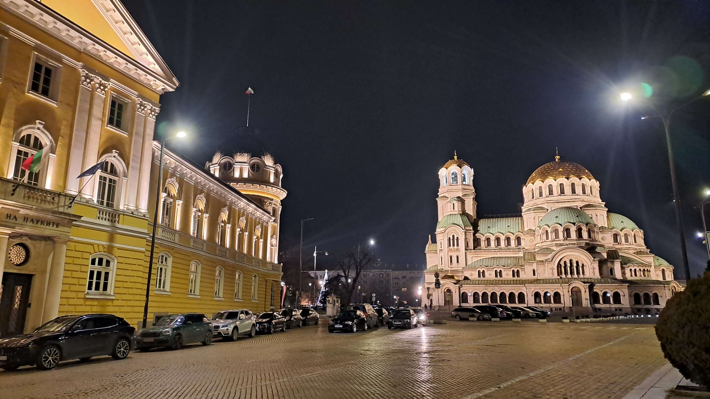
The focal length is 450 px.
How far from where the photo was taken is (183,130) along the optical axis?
2030cm

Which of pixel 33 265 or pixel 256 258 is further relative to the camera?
pixel 256 258

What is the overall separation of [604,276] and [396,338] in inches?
2267

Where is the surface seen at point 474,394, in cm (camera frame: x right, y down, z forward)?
(236, 385, 892)

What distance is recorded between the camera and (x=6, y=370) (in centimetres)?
1217

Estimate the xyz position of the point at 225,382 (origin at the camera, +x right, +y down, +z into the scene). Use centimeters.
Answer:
(-293, 415, 1024)

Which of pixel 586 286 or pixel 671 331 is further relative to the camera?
pixel 586 286

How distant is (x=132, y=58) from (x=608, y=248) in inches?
3054

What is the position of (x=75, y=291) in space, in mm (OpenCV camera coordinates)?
(-11282, 3732, 18250)

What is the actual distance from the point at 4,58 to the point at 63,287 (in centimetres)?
879

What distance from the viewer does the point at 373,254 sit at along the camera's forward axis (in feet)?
227

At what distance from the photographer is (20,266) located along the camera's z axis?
1661 cm

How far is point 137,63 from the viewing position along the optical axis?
72.1 feet

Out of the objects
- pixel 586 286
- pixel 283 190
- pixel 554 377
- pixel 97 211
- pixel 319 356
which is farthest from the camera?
pixel 586 286

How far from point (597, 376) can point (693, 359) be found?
371 centimetres

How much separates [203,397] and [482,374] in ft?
22.1

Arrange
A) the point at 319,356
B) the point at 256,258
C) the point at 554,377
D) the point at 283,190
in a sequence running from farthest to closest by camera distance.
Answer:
the point at 283,190 > the point at 256,258 > the point at 319,356 > the point at 554,377

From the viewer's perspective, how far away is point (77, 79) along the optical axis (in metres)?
19.4

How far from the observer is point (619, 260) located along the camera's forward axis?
69.2 m

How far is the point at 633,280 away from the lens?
224 feet

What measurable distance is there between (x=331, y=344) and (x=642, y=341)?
14.3 meters

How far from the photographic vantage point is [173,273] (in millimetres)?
25656

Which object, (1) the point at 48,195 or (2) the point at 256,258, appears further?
(2) the point at 256,258
